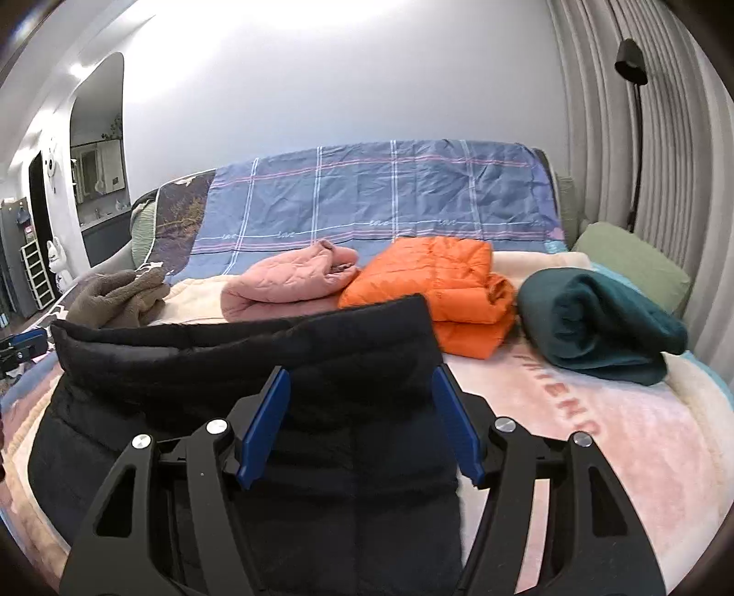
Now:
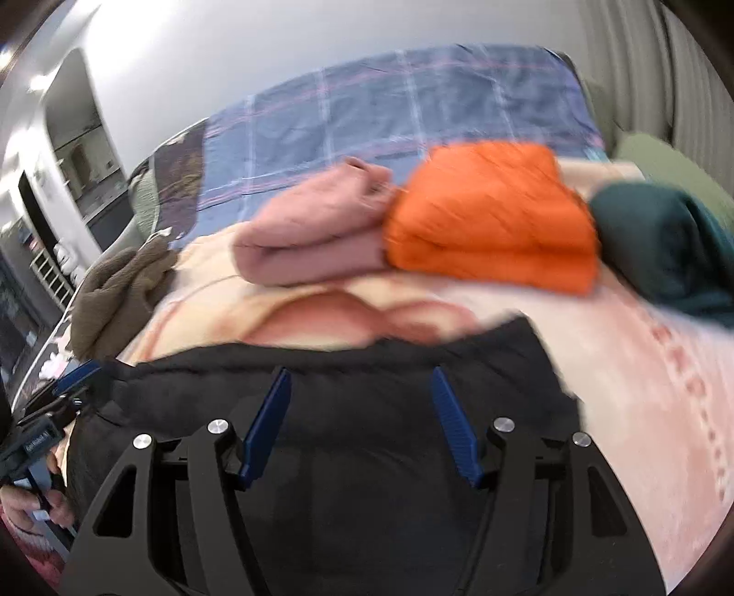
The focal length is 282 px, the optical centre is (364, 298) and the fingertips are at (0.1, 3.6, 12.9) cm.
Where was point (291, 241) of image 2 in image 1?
[267, 298]
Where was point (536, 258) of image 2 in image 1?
[447, 329]
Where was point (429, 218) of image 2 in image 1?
[368, 295]
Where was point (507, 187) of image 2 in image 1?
[431, 276]
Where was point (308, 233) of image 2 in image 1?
[280, 293]
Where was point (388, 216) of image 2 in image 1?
[342, 290]
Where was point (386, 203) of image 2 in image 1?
[342, 280]
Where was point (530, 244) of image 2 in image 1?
[442, 319]
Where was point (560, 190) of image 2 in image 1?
[476, 278]
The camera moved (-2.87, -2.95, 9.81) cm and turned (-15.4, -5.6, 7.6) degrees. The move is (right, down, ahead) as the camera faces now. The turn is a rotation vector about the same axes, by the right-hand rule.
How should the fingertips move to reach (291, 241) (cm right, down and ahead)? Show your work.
In image 1: (267, 298)
Lens distortion: small
With the camera's turn undone = (267, 298) rotated by (15.4, 5.6, -7.6) degrees = (290, 233)
Shift in y = 233 - 241 = -8 px, too small to triangulate
Depth by eye ~ 33.7 cm
Right of the camera ~ -9.0 cm
Down from the camera ~ -7.1 cm
Offset = (right, down, depth) - fingertips = (-9.0, -7.1, 33.7) - (0.1, 3.6, 12.9) = (-9.1, -10.7, 20.8) cm
Would the fingertips close on that exact spot? no
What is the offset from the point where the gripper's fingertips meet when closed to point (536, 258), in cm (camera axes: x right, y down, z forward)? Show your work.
In image 1: (447, 329)
Lens distortion: too large to triangulate
Depth by eye ~ 23.2 cm
Right of the camera ~ 16.6 cm
Down from the camera ~ -3.9 cm
Offset = (right, down, depth) - fingertips = (16.6, -3.9, 23.2) - (0.1, 3.6, 12.9) = (16.5, -7.5, 10.3) cm
Would the fingertips close on that exact spot? no
